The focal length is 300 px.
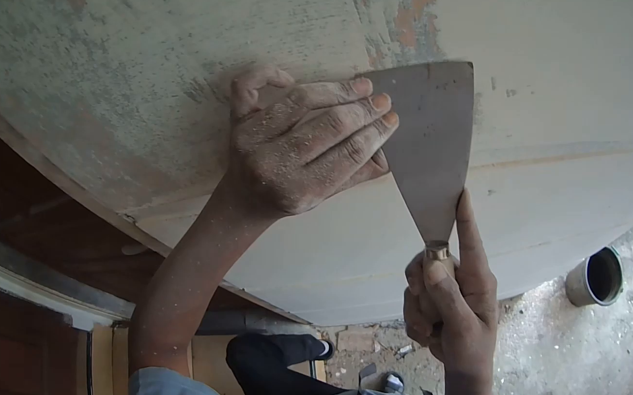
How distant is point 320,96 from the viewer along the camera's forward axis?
0.490 feet

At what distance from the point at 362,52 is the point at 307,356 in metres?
0.92

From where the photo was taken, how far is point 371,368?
611mm

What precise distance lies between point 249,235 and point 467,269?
16.3 centimetres

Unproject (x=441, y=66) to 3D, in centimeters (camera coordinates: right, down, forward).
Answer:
(7.4, -8.0, 15.5)

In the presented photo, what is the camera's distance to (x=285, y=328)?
1237 mm

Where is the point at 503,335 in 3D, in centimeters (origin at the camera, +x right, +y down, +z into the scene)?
(93.4, 68.6, 116.0)

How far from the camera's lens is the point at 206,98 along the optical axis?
0.562ft

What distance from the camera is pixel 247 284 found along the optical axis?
0.58 m

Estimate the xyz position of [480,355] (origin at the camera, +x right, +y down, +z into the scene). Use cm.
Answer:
(11.8, 11.3, 16.8)

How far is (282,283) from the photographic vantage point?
59.4 centimetres

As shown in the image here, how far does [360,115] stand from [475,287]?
0.14m

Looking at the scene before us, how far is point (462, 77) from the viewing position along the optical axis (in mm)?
154

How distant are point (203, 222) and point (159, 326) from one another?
0.12 m

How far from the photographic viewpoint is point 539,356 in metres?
1.04

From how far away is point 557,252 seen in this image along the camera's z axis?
43.44 inches

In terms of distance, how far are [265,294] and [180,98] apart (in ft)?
1.80

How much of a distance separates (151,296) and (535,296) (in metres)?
1.70
